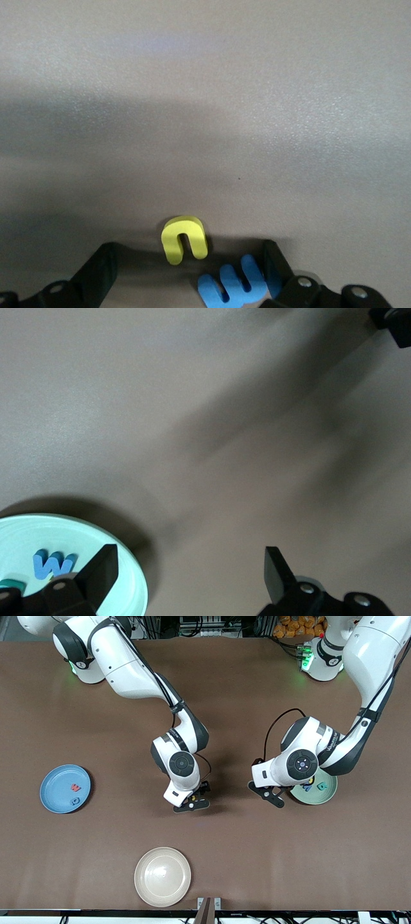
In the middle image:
hand move to the blue letter at 52,563 - Left by 15.2 cm, down by 4.9 cm, forward by 9.0 cm
